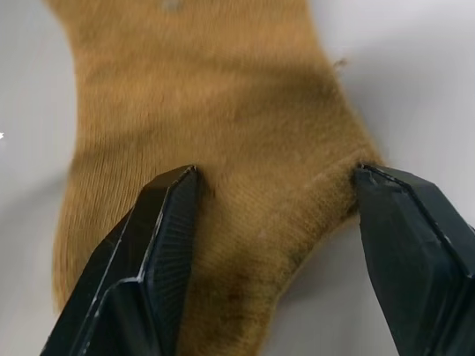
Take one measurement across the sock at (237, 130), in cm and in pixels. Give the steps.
Physical size ≈ 8.4 cm
Opposite edges: (75, 151), (354, 115)
Apparent size = sqrt((354 - 75)^2 + (151 - 115)^2) = 281 px
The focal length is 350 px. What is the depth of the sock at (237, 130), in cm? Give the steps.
Distance from the camera = focal length * physical size / apparent size = 350 * 8.4 / 281 = 10.5 cm
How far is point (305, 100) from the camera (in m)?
0.102
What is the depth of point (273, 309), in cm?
8.5
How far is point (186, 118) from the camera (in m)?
0.105
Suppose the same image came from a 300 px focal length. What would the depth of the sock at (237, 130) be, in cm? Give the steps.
Distance from the camera = focal length * physical size / apparent size = 300 * 8.4 / 281 = 9.0 cm
